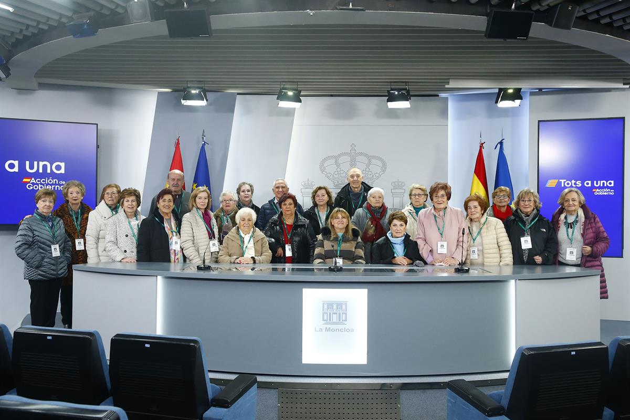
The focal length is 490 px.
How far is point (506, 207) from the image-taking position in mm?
5395

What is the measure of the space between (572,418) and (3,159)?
273 inches

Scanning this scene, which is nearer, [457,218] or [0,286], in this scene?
[457,218]

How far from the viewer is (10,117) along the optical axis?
21.7 ft

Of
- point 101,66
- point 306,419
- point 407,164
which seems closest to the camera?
point 306,419

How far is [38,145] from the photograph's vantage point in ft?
21.7

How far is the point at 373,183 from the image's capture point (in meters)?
7.55

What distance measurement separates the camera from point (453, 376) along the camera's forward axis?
3705 mm

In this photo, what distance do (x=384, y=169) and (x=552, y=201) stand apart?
2.41 m

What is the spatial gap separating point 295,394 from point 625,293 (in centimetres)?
559

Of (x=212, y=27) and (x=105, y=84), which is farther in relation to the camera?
(x=105, y=84)

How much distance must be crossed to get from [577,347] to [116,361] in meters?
1.99

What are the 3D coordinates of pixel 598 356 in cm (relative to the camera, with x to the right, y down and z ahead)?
(121, 62, 210)

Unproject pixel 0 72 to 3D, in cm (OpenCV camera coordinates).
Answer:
(-370, -162, 581)

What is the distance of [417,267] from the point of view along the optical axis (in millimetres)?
4164

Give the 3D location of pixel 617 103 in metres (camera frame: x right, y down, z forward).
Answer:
(4.19, -1.47, 6.82)

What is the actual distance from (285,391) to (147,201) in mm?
5004

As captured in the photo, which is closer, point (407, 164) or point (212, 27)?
point (212, 27)

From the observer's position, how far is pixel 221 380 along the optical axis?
367cm

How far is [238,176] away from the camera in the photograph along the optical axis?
7566 mm

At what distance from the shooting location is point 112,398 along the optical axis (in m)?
2.30

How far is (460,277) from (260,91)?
478cm

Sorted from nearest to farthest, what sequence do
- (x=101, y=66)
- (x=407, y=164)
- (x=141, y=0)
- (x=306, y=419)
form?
(x=306, y=419), (x=141, y=0), (x=101, y=66), (x=407, y=164)
